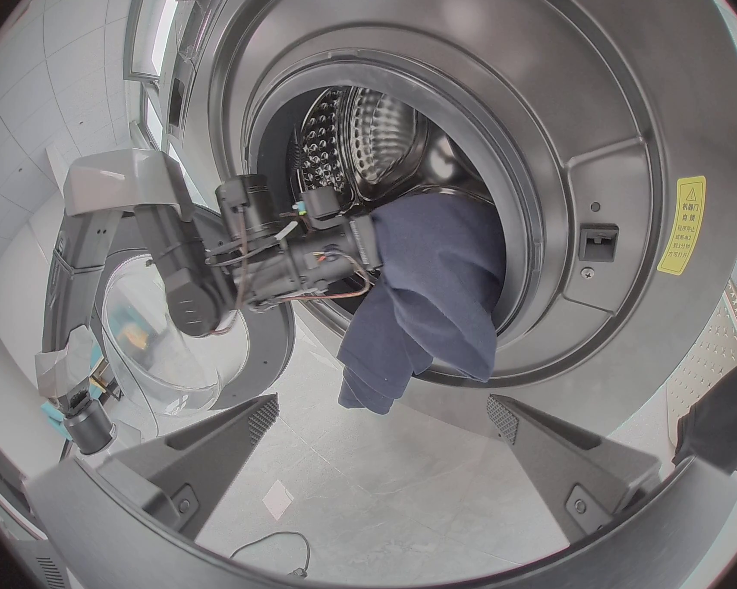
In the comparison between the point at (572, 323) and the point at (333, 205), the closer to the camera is the point at (572, 323).
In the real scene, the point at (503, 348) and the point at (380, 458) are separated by 44.7cm, point to point.
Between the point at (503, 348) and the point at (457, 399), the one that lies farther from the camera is the point at (457, 399).
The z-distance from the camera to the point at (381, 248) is 19.0cm.
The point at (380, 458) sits 46.2cm from the camera.
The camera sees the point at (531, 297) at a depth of 13.5cm.
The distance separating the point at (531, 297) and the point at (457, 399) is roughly 25.1cm.
